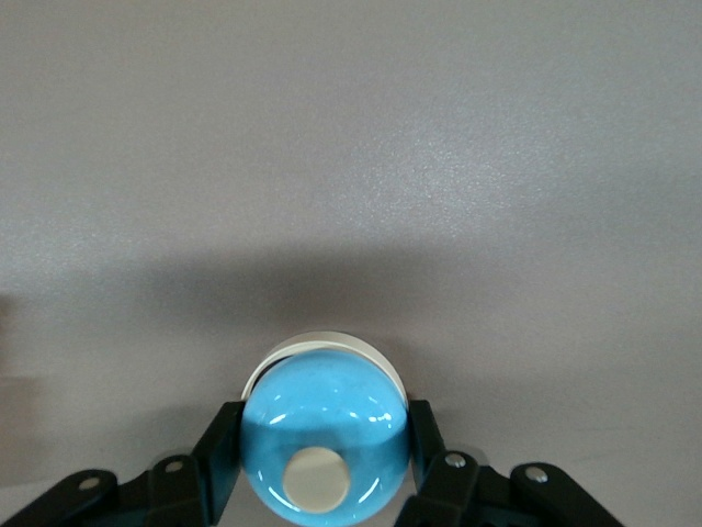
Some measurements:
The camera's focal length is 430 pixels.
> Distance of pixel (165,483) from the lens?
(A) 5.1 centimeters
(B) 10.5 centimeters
B
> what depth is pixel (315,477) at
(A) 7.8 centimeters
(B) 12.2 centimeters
B
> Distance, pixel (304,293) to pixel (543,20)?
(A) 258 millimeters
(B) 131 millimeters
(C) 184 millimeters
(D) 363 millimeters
B
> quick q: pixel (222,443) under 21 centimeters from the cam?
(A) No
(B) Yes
B
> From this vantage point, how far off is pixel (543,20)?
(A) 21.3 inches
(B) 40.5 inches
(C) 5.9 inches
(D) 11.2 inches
C
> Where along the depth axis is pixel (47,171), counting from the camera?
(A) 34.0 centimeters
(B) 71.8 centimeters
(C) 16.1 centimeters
C
